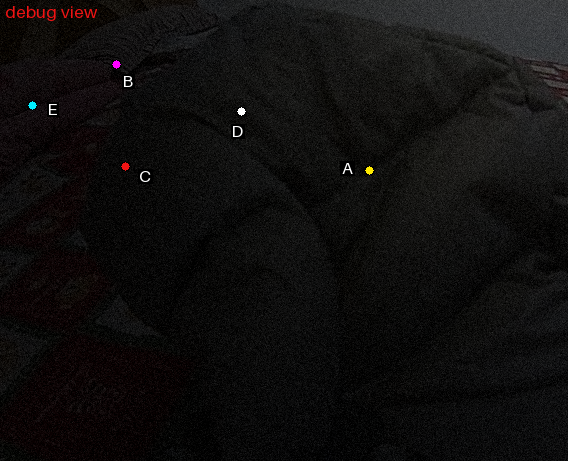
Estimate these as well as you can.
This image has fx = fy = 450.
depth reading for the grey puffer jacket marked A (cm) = 14.5
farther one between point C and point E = point E
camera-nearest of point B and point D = point D
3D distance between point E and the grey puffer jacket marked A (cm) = 69.4
